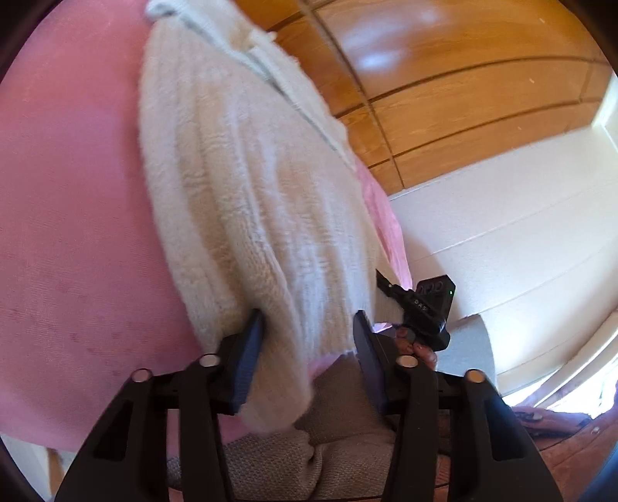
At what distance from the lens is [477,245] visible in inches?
42.02

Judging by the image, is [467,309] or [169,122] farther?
[467,309]

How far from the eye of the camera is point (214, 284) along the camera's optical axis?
0.356ft

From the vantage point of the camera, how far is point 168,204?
97 mm

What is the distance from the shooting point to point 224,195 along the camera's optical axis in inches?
4.43

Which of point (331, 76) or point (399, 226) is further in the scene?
point (399, 226)

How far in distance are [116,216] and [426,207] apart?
1394mm

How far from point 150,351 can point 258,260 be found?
0.068m

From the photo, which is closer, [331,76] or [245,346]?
[245,346]

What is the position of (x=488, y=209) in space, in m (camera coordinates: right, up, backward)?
(0.970, 0.268, -1.036)

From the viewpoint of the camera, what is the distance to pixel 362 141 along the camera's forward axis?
841 mm

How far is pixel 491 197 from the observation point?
3.364ft

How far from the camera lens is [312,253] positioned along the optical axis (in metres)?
0.173

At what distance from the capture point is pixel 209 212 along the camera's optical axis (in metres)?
0.111

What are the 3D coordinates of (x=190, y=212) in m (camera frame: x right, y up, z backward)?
(-0.058, 0.023, -0.105)

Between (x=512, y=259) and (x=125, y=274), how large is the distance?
4.761ft

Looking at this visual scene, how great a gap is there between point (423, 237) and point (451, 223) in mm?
184

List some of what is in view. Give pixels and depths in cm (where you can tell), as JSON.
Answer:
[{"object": "cream knitted sweater", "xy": [247, 185], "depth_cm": 12.8}, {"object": "grey knitted fabric", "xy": [340, 424]}, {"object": "white wall", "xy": [502, 239], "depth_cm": 99.3}]
